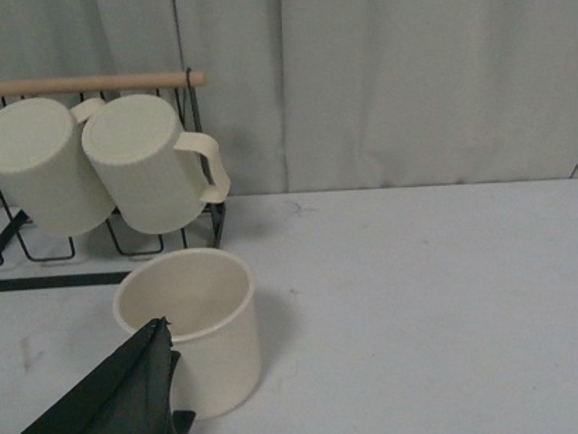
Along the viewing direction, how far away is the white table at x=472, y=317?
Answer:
46.5 cm
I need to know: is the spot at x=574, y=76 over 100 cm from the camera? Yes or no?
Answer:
no
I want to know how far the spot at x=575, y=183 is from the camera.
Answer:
63.6 cm
